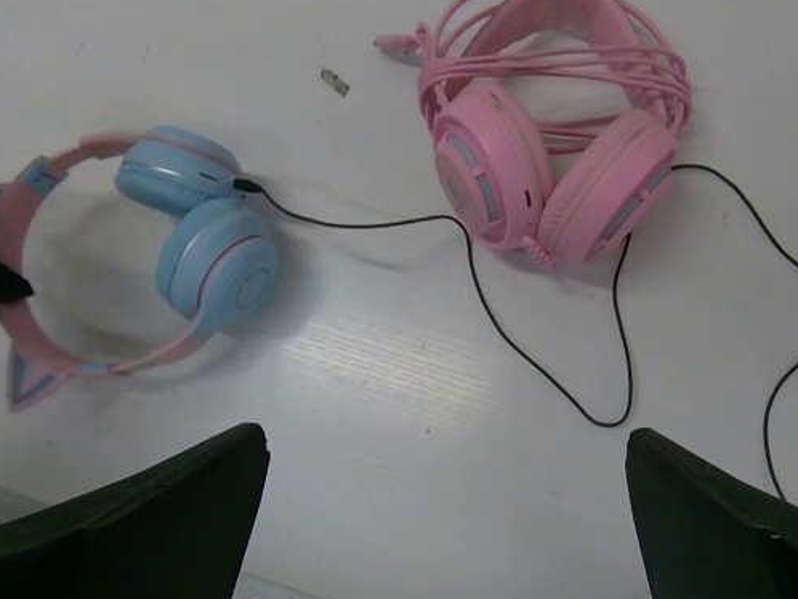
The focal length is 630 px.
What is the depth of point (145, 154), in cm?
42.0
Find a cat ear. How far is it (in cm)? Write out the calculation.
Location: (34, 380)
Endpoints: (18, 410), (41, 364)
Span in pixels = sqrt((41 - 18)**2 + (410 - 364)**2) = 51 px
Actual span ~ 3.5 cm
Depth = focal length * actual span / span in pixels = 630 * 3.5 / 51 = 43.2 cm
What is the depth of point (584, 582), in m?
0.424
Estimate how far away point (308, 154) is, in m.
0.498
